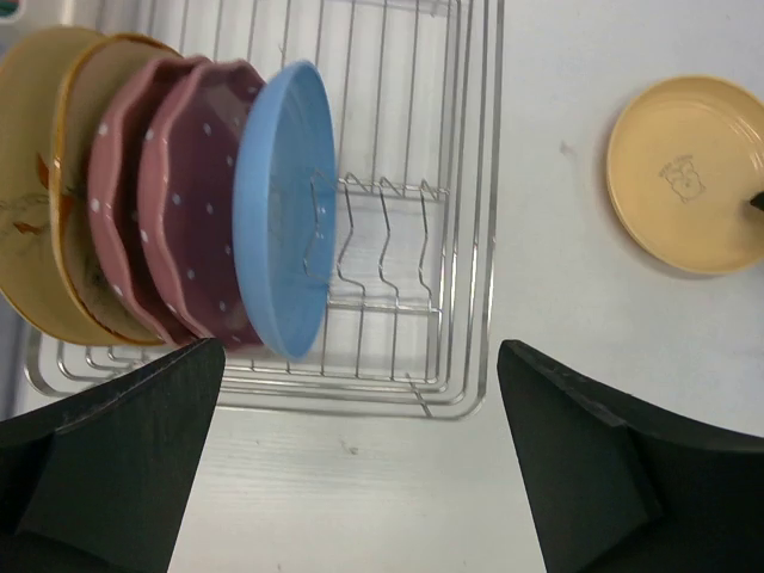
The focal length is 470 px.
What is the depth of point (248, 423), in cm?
41.4
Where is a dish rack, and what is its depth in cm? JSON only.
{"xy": [410, 68], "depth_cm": 45.2}
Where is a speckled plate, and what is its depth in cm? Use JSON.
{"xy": [195, 134], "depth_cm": 27.1}
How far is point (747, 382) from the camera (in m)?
0.454
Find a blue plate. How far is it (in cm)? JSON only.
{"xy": [301, 208], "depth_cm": 34.0}
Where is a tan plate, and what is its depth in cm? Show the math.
Position in the image: (685, 152)
Opposite edges: (685, 76), (685, 269)
Apparent size = 269 - 76 = 193 px
Physical size ≈ 19.1 cm
Depth = focal length · physical size / apparent size = 470 · 19.1 / 193 = 46.5 cm
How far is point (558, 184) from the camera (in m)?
0.457
